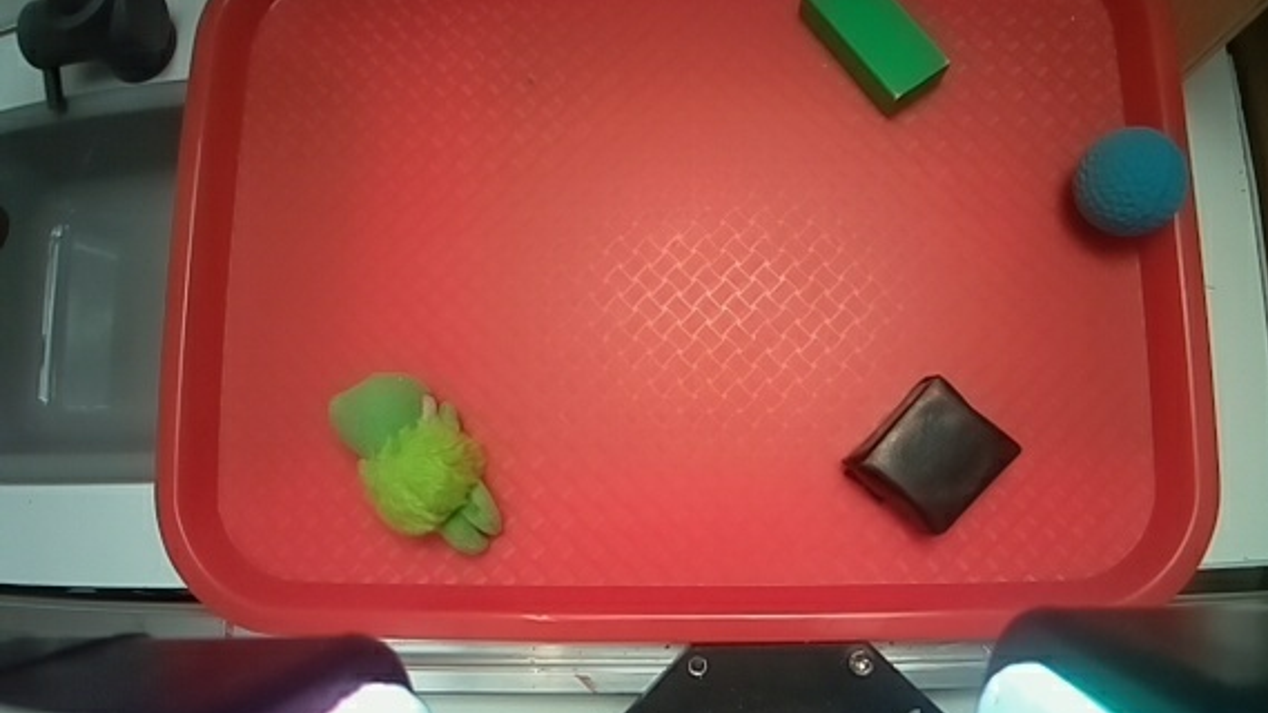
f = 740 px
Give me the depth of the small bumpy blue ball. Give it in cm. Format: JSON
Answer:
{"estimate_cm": 27.8}
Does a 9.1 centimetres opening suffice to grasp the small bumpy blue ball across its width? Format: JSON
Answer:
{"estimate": true}
